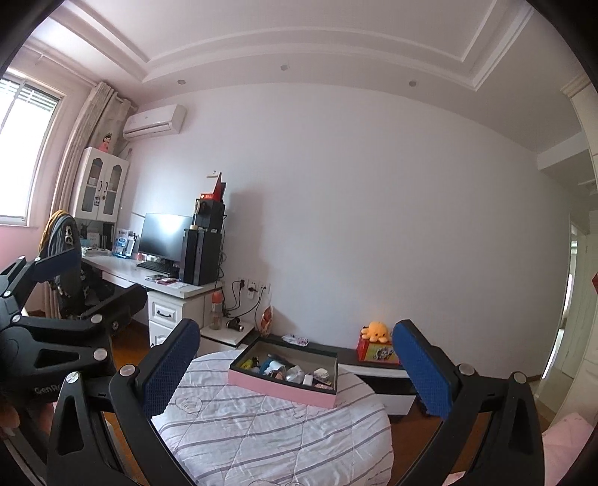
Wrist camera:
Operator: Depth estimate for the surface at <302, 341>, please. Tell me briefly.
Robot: Approximately 1.57 m.
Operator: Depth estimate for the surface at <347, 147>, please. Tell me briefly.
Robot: Approximately 1.62 m.
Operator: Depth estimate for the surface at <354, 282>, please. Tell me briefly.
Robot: Approximately 1.60 m.
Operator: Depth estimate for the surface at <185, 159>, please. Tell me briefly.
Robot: Approximately 1.82 m.
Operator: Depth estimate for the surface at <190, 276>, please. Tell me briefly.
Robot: Approximately 1.42 m.
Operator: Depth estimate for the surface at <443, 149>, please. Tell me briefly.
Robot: Approximately 1.51 m.
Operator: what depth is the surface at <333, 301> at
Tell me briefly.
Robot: About 1.62 m from the camera.
